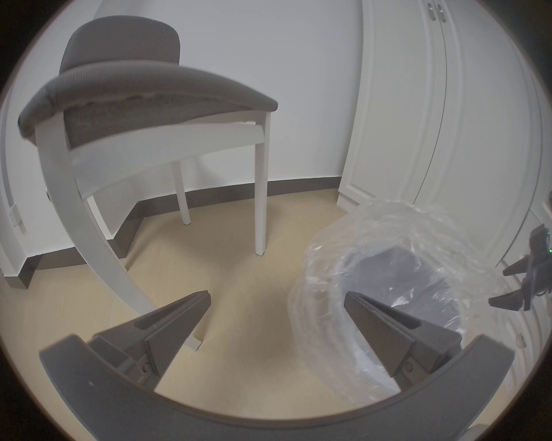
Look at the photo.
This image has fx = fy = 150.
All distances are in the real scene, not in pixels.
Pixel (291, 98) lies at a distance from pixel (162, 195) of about 31.2 inches.
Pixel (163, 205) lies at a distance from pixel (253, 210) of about 18.2 inches.
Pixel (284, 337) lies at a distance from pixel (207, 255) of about 13.9 inches.
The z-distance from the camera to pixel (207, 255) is 18.8 inches.
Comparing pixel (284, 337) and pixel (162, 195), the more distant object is pixel (162, 195).
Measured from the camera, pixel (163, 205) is 25.0 inches away.
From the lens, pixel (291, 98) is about 23.9 inches away.
